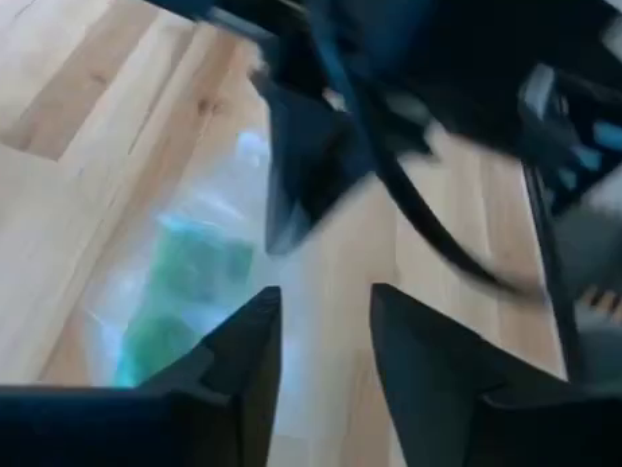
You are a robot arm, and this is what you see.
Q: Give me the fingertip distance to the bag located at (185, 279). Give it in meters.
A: approximately 0.21 m
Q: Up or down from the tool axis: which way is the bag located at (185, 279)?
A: down
